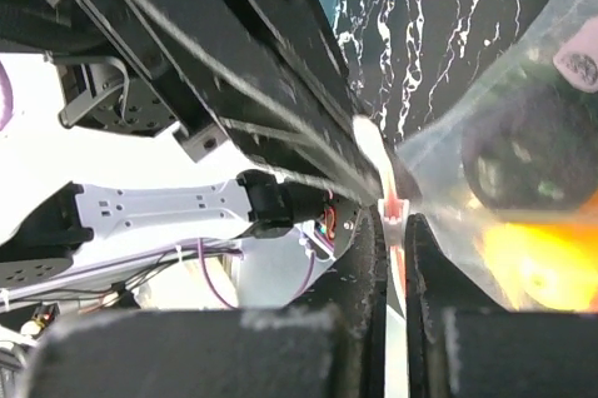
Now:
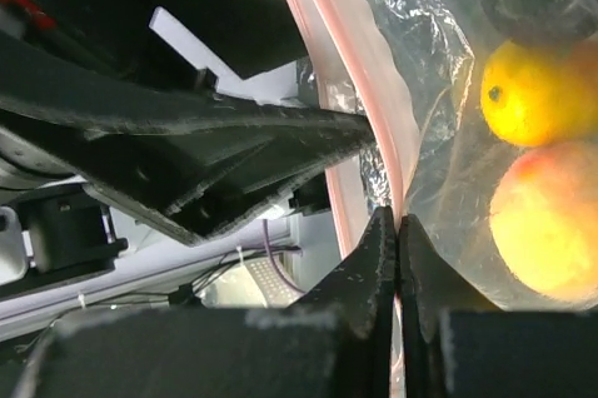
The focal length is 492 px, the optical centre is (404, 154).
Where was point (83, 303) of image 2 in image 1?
[6, 299]
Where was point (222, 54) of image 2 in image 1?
moved
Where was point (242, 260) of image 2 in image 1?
[181, 260]
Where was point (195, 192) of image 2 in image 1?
moved
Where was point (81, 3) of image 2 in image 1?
moved
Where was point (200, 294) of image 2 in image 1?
[134, 291]
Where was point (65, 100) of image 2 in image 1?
moved
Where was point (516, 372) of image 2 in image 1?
on the gripper
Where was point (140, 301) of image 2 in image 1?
[68, 298]
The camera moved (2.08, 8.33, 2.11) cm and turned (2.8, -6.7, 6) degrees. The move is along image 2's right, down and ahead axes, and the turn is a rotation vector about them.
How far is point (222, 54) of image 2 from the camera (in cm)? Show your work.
Match in image 1: it moved, so can't triangulate
Depth by eye ~ 22.8 cm
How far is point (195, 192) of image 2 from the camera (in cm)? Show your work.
Match in image 1: it moved, so can't triangulate
Depth by eye ~ 17.7 cm
